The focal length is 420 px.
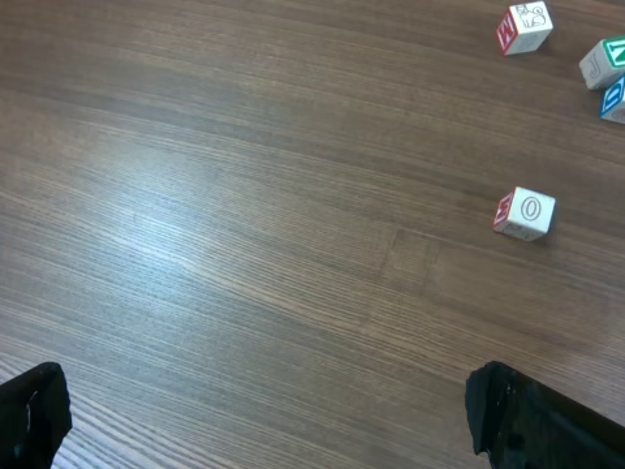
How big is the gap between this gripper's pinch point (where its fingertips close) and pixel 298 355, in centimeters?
25.4

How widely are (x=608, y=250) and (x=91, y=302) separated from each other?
1.437 feet

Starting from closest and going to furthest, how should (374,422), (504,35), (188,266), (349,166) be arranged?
(374,422), (188,266), (349,166), (504,35)

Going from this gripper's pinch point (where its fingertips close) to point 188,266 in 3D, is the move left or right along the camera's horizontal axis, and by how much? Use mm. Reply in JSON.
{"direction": "left", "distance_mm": 98}

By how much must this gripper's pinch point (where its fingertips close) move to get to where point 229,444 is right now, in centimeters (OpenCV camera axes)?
(-5.5, 12.8, 22.5)

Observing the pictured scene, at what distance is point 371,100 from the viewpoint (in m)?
0.41

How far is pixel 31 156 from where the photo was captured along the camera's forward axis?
15.07 inches

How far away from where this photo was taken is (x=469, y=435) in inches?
12.90

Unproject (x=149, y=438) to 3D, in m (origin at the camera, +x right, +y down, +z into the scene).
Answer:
(-0.128, 0.160, 0.319)

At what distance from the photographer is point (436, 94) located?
1.349ft

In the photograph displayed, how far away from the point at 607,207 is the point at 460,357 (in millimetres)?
186

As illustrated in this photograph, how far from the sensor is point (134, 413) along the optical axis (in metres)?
0.32

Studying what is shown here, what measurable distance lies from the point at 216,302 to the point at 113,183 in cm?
15.0

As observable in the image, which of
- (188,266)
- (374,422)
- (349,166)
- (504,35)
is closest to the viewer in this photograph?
(374,422)

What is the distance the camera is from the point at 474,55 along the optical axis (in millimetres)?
425

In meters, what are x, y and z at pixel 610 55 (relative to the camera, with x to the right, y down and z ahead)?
(0.258, -0.156, 0.389)

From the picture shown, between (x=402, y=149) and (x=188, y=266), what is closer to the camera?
(x=188, y=266)

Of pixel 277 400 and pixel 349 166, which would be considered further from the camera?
pixel 349 166

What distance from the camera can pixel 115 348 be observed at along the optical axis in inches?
13.24

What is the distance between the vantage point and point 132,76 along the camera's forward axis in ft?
1.35

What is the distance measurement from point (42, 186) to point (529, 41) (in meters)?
0.47

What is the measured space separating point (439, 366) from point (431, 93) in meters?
0.25

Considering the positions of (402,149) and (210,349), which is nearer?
(210,349)

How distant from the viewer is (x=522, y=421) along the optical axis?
84 millimetres

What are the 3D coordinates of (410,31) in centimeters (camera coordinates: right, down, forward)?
(9.7, -20.2, 43.1)

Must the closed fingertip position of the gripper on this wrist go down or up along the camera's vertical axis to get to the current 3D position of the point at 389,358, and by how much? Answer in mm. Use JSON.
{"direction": "down", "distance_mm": 65}
